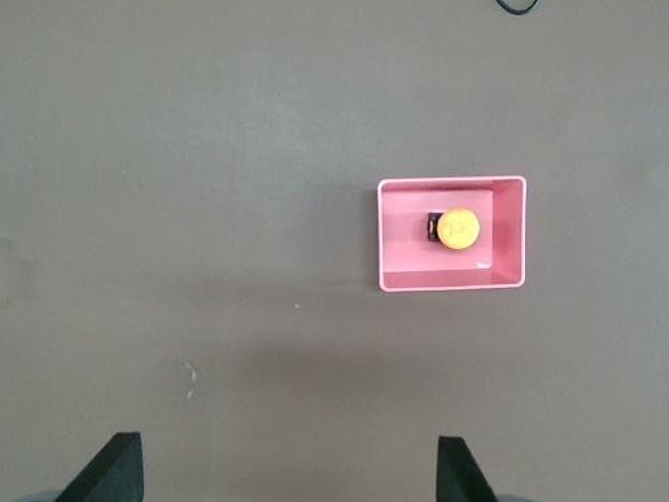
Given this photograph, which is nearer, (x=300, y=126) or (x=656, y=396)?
(x=300, y=126)

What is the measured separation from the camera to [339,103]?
545 millimetres

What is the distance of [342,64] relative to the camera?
54.1 centimetres

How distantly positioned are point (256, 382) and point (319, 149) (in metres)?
0.270

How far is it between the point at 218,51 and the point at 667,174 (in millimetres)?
512

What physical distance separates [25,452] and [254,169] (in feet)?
1.387

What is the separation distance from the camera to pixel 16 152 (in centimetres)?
53.7

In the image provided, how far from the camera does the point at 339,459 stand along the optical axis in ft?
1.900

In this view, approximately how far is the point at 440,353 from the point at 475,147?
234 millimetres

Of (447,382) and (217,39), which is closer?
(217,39)

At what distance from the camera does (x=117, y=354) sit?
0.560m

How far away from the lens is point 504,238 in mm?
534

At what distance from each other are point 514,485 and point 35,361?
57.6cm

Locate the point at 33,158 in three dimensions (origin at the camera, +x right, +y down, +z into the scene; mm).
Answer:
(-327, -100, 538)

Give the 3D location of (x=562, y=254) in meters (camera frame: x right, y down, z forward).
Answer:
(0.257, 0.005, 0.568)

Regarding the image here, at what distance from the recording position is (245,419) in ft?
1.874

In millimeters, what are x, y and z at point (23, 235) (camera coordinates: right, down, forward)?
(-342, -17, 545)

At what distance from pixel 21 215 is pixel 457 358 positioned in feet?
1.679

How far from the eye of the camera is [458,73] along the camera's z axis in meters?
0.546

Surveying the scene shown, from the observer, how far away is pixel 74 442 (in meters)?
0.567
